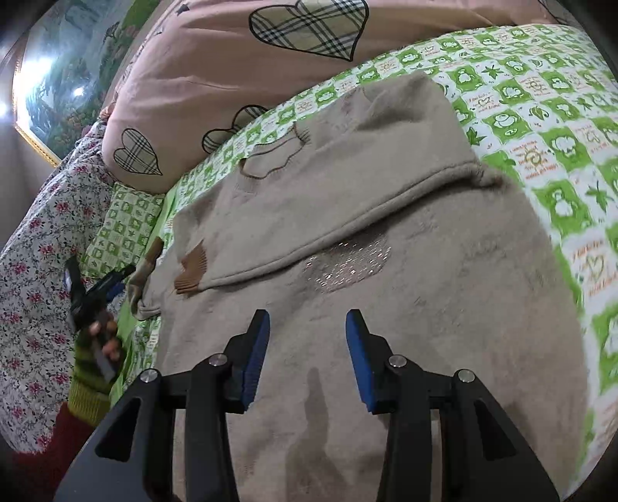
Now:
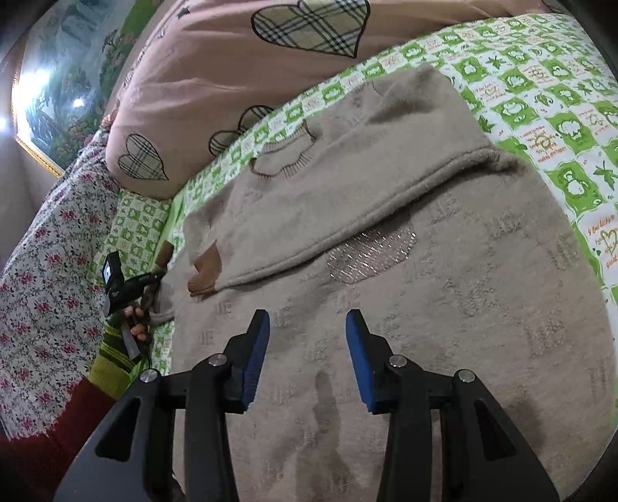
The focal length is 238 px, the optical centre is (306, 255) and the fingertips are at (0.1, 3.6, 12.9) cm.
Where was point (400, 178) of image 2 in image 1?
[383, 188]
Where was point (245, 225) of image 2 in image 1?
[231, 226]
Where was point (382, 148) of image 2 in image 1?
[368, 156]
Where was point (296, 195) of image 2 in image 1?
[282, 200]
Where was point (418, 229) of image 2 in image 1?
[394, 243]
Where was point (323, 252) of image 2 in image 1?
[301, 259]
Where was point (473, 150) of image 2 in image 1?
[456, 164]
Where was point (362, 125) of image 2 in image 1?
[350, 131]
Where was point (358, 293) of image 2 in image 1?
[332, 302]
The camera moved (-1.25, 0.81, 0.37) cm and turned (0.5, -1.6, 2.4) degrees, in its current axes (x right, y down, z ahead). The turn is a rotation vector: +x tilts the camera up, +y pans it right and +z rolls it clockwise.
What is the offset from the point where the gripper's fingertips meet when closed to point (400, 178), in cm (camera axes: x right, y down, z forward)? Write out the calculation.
Match in image 1: (383, 188)
Lens distortion: too large to triangulate
Estimated depth ≈ 18.2 cm
Right of the camera ≈ 7.9 cm
Down from the camera ≈ -6.5 cm
Offset = (right, down, depth) - fingertips = (7.9, -6.5, 18.2) - (0.1, 3.6, 12.9) = (7.8, -10.1, 5.3) cm
Between the fingers? no
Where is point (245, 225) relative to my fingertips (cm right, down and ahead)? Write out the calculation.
Match in image 1: (231, 226)
Lens distortion: small
With the camera's turn undone = (231, 226) rotated by (-0.5, 1.6, -2.4) degrees = (237, 231)
Shift in x = 237 - 245 = -8 px, too small to triangulate
Estimated depth ≈ 31.7 cm
Right of the camera ≈ -8.4 cm
Down from the camera ≈ -4.1 cm
Offset = (right, down, depth) - fingertips = (-8.4, -4.1, 31.7) - (0.1, 3.6, 12.9) = (-8.5, -7.7, 18.8) cm
Between the fingers? no
